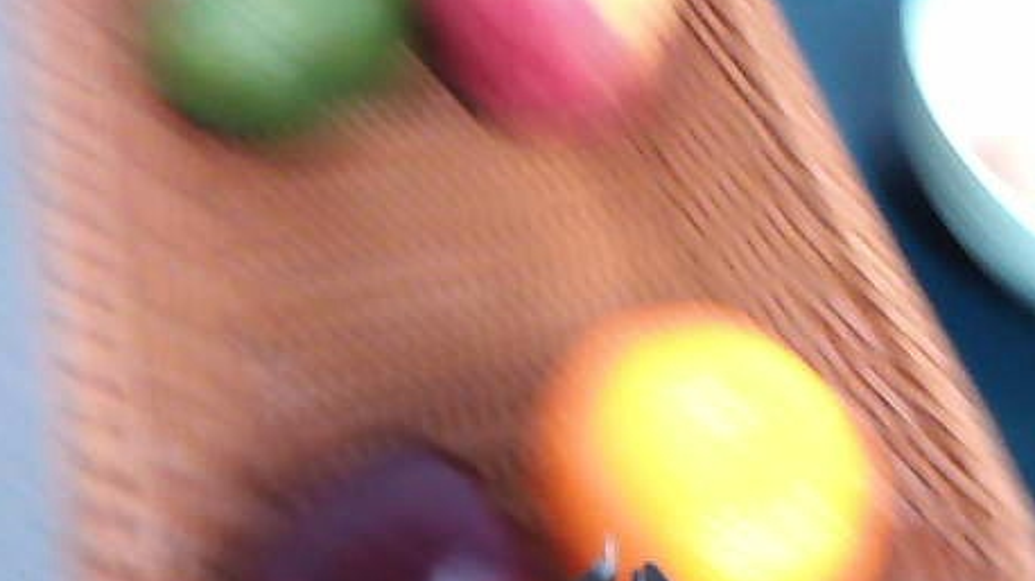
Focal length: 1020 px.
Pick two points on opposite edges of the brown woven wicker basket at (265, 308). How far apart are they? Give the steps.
Actual span ≈ 19.6 cm
Edge pixels: (60, 368), (879, 222)
Apparent span = √((879 − 60)² + (368 − 222)²) = 832 px
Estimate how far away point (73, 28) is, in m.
0.265
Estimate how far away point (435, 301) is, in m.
0.298
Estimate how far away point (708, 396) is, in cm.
22.9
